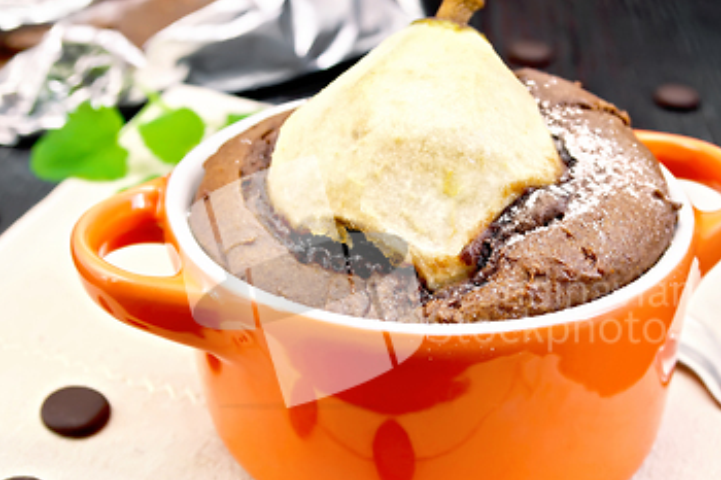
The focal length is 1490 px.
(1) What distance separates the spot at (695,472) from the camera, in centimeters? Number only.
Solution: 32.0
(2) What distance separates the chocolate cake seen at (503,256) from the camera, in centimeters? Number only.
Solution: 28.1
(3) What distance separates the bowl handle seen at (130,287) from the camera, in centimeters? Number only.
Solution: 28.4
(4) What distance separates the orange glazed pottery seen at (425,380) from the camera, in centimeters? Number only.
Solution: 27.3
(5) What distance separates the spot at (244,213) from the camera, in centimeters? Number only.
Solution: 29.1
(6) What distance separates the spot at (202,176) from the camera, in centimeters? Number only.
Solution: 31.1
